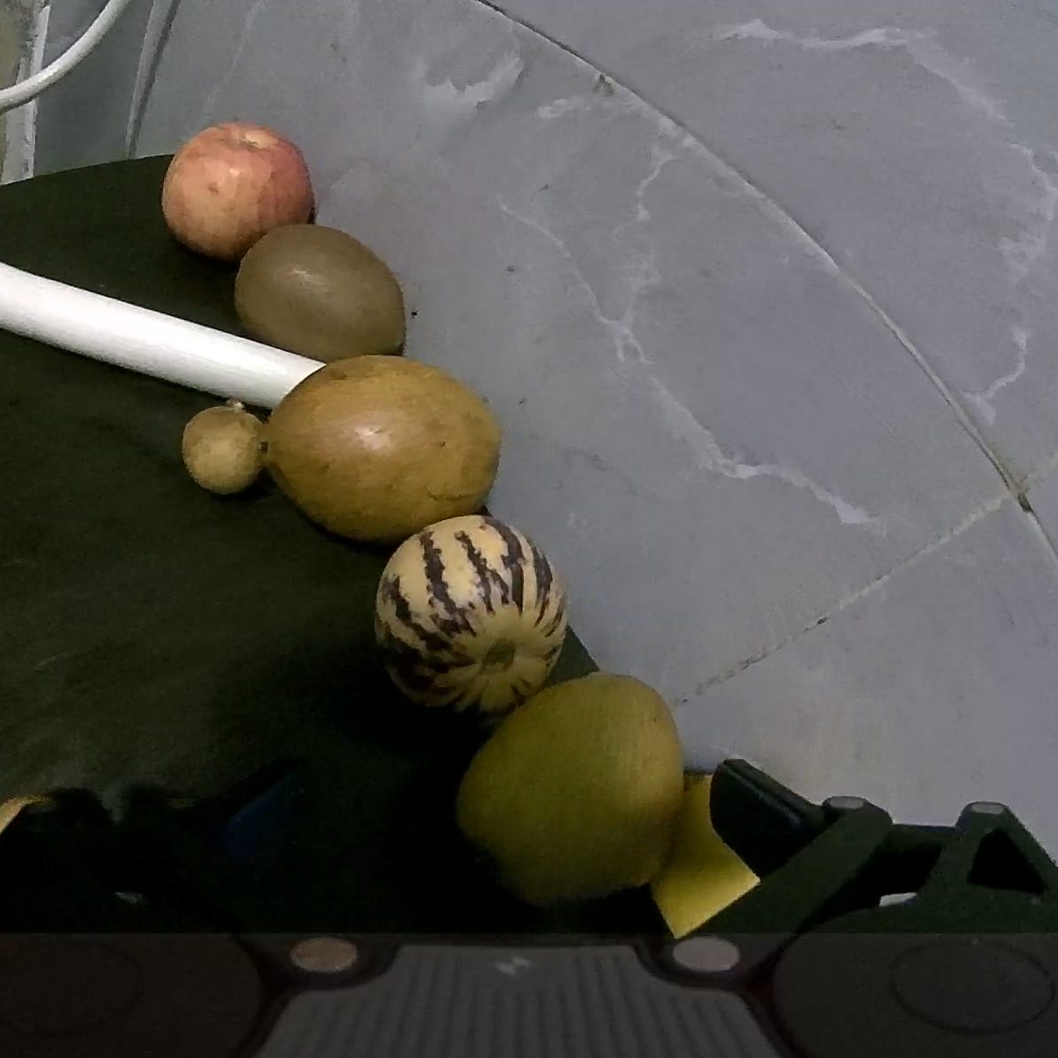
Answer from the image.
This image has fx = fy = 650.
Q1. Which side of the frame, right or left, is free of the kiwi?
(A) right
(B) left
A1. (A) right

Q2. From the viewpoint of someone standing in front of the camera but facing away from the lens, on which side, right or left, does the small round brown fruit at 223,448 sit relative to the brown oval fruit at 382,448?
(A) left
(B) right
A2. (A) left

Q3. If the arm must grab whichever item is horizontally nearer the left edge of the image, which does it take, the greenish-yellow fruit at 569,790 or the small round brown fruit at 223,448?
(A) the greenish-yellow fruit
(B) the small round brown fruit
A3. (B) the small round brown fruit

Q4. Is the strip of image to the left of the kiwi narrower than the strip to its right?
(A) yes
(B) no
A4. (A) yes

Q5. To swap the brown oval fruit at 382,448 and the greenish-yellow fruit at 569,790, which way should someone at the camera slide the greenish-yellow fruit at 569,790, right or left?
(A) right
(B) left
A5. (B) left

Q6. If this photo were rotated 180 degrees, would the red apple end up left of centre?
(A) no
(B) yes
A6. (A) no

